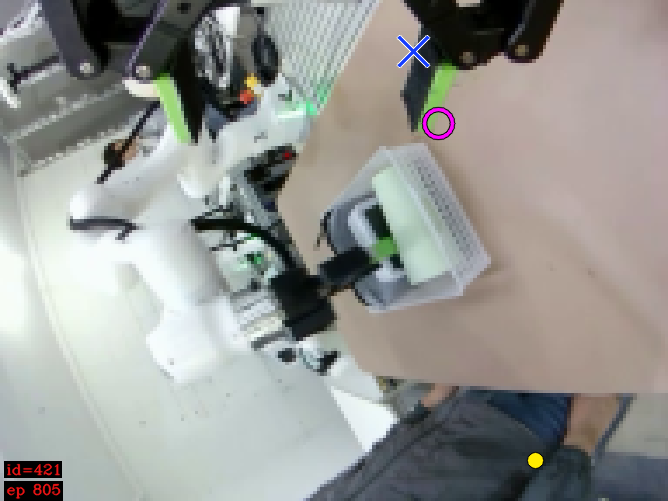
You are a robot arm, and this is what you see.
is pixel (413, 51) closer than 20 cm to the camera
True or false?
False
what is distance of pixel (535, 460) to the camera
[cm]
47.5
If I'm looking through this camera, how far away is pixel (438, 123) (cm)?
46.6
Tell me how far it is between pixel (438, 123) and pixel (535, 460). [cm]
55.7
